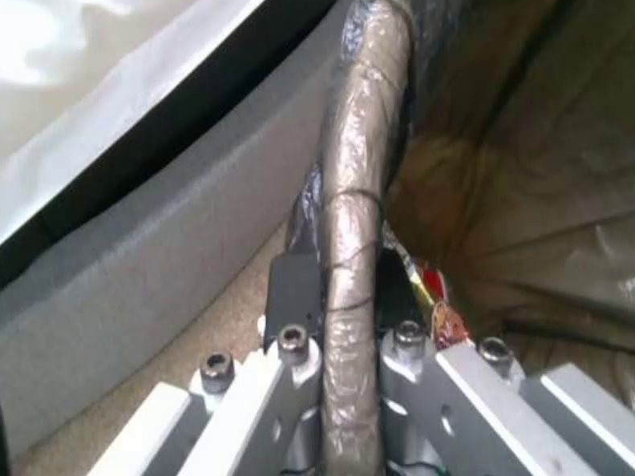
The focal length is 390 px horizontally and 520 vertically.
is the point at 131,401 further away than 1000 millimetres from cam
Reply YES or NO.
NO
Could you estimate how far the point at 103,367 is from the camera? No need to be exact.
approx. 473 millimetres
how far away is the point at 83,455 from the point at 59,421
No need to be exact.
approx. 44 millimetres
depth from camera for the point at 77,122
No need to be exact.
approx. 250 millimetres
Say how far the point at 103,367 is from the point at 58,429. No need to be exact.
approx. 87 millimetres
